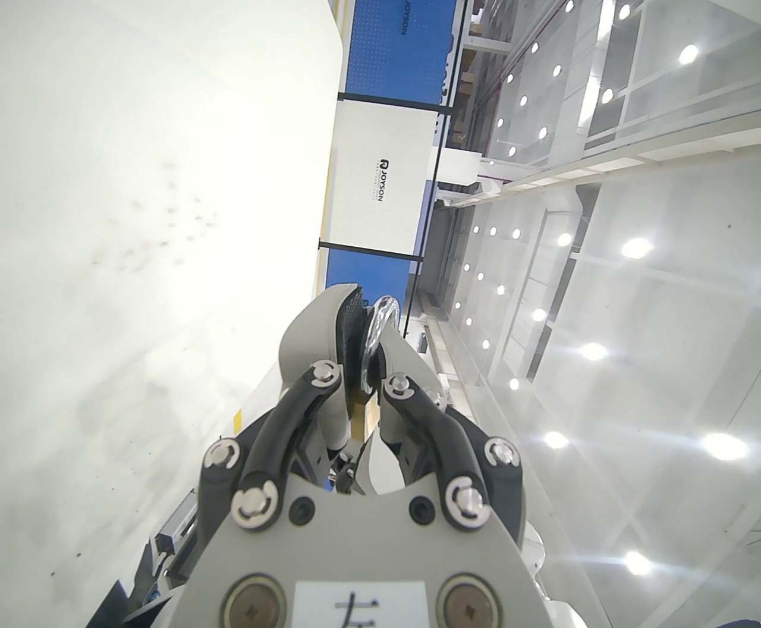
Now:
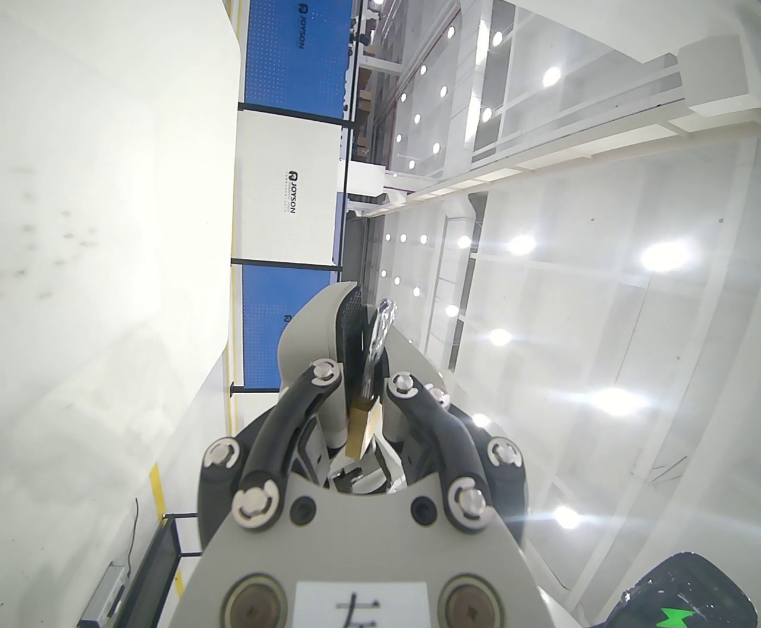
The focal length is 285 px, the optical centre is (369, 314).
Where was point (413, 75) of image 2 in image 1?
[523, 54]
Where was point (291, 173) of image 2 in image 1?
[382, 162]
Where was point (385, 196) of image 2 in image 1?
[478, 185]
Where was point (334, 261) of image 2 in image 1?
[415, 251]
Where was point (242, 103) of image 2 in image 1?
[342, 93]
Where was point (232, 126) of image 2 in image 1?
[330, 117]
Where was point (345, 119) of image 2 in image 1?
[442, 104]
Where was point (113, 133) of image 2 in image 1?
[234, 134]
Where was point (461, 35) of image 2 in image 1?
[581, 10]
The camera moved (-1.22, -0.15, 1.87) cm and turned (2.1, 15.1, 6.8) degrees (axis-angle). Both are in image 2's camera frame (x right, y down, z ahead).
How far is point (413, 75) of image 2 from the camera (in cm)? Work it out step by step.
In image 1: (523, 54)
Lens distortion: too large to triangulate
Depth ≈ 963.1 cm
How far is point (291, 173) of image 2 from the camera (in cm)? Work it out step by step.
In image 1: (382, 162)
Lens distortion: small
With the camera's turn undone = (382, 162) rotated by (-2.1, -15.1, -6.8) degrees = (289, 175)
Parallax in x = 289 - 291 = -2 px, too small to triangulate
Depth ≈ 271.1 cm
